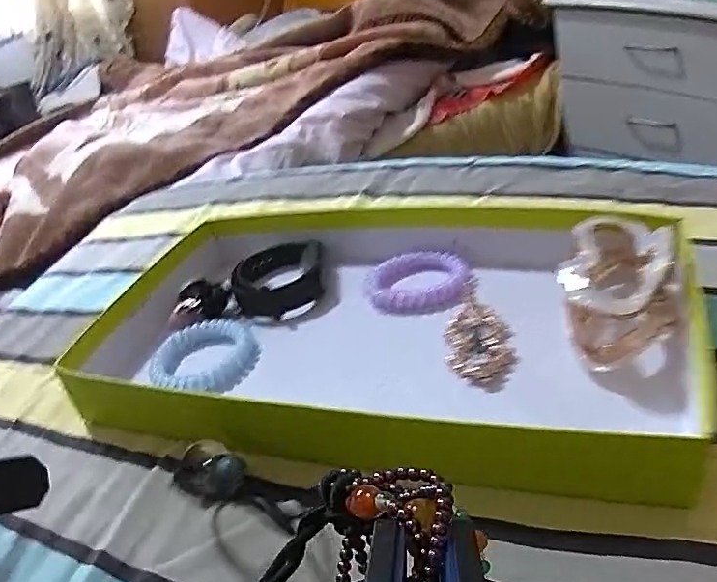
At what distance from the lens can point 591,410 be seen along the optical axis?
209mm

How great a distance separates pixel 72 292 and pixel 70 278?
3.4 cm

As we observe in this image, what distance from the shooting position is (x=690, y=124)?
0.880m

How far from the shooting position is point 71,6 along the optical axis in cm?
238.0

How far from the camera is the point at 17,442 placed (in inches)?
10.76

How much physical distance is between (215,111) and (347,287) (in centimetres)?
97.7

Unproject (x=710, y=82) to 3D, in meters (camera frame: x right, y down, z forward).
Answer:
(0.557, -0.368, 0.812)

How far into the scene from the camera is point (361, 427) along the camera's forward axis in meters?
0.193

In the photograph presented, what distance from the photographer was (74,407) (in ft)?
0.887

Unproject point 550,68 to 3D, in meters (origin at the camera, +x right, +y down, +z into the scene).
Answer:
(0.365, -0.457, 1.087)

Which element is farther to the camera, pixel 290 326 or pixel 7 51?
pixel 7 51

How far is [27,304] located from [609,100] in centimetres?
97.4

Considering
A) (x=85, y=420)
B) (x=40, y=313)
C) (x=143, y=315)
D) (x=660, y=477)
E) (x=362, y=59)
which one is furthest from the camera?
(x=362, y=59)

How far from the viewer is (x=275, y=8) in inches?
86.71

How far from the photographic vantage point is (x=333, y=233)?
1.118 feet

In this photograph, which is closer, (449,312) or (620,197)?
(449,312)

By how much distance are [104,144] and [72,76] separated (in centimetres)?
193.7

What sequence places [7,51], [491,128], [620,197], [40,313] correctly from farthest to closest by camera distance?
[7,51]
[491,128]
[40,313]
[620,197]

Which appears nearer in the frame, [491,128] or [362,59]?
[362,59]

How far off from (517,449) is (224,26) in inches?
85.39

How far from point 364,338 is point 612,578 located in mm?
158

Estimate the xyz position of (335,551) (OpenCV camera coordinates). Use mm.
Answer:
(-9, 85, 182)

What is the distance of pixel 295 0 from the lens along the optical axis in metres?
2.197
